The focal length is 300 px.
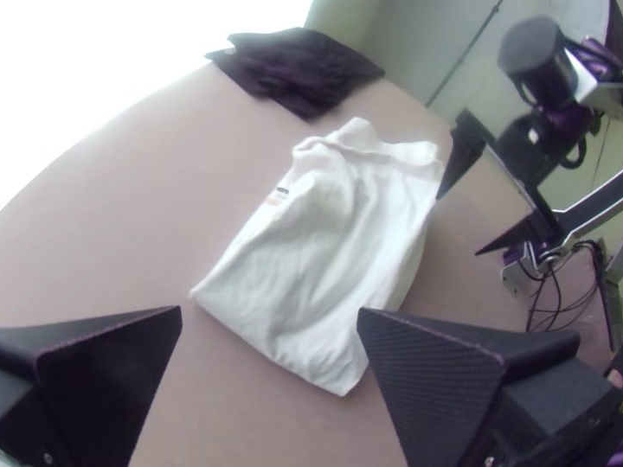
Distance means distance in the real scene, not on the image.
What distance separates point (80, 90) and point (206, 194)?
1.061 feet

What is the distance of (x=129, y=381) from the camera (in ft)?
0.204

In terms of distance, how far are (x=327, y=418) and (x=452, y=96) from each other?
6.156ft

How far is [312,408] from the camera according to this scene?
26.5cm

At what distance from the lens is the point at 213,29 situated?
0.535 m

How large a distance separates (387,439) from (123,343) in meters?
0.323

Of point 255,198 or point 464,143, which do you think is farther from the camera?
point 255,198

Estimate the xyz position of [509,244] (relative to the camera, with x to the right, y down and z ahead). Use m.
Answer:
(0.215, 0.010, 0.271)

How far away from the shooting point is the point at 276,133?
16.37 inches

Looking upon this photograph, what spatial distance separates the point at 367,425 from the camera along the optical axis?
273 mm

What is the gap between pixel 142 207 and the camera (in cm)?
29.7

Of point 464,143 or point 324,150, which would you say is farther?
point 324,150

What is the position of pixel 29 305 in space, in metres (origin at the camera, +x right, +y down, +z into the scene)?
(-0.289, 0.076, 0.200)

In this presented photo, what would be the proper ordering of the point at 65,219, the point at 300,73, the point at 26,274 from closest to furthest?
the point at 26,274 < the point at 65,219 < the point at 300,73

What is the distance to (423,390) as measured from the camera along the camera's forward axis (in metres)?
0.069

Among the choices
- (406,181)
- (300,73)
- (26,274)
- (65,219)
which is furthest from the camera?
(300,73)

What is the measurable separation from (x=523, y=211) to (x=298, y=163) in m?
0.602

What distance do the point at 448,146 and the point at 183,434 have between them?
662 mm

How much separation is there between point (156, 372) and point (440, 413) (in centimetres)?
8.5

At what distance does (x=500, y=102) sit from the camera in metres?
1.396

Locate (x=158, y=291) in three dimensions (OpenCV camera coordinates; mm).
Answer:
(-150, 59, 265)

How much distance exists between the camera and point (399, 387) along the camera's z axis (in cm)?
8.1

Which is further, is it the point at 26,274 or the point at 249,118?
the point at 249,118
